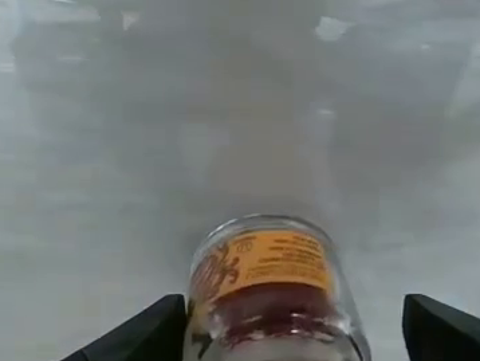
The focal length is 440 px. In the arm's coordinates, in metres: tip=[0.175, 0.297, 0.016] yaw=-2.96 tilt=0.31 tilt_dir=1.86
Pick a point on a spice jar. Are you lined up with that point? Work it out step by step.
Spice jar: at (278, 329)
Where the gripper would land: (293, 260)
Error right in the image ≈ -0.007 m
Error up in the image ≈ 0.015 m, after correcting for the viewing angle (in raw pixels, the point is below the landing spot)
Image right, in the arm's axes = (cos(yaw), sin(yaw)) = (cos(-2.96), sin(-2.96)) = (-0.984, -0.181)
Image up, in the arm's axes = (-sin(yaw), cos(yaw)) = (0.181, -0.984)
Move = error right · image right + error up · image up = -0.007 · (-0.984, -0.181) + 0.015 · (0.181, -0.984) = (0.010, -0.013) m
Goal = tip + move = (0.175, 0.297) + (0.010, -0.013) = (0.185, 0.284) m
Distance to move = √(0.010² + (-0.013)²) = 0.016 m
Lined up (within 0.02 m)? 0.016 < 0.02, so yes
